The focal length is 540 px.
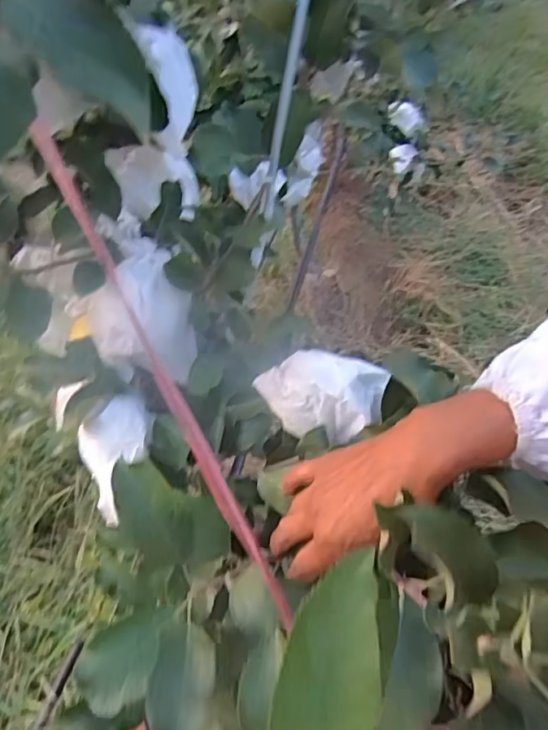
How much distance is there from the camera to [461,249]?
188.5cm

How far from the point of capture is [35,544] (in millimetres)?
1179

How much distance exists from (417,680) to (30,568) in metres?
1.091

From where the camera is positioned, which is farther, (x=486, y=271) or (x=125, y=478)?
(x=486, y=271)

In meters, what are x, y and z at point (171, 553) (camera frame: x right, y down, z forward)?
(-0.069, 0.127, 0.362)

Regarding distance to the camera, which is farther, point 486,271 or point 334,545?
point 486,271

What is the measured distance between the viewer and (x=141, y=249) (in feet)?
1.562

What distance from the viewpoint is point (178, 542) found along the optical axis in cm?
36.4

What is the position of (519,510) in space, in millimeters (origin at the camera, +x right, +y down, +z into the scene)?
(147, 87, 323)

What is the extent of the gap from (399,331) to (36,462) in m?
1.082

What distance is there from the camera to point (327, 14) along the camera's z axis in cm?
36.7

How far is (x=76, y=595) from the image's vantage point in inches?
42.24

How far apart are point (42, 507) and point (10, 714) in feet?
1.356

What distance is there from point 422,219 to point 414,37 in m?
1.209

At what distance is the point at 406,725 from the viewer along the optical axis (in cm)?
24.9

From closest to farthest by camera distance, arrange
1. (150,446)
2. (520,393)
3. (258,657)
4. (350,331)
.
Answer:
(258,657), (520,393), (150,446), (350,331)

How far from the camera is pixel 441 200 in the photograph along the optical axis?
218.5 centimetres

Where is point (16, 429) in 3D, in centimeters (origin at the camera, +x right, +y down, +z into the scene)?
(-41.7, 10.5, 87.3)

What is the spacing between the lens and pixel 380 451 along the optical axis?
0.353 meters

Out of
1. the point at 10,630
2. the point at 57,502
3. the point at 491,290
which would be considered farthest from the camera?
the point at 491,290

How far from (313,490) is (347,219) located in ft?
5.382

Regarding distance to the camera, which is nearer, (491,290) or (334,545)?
(334,545)

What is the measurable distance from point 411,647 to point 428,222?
196.7cm
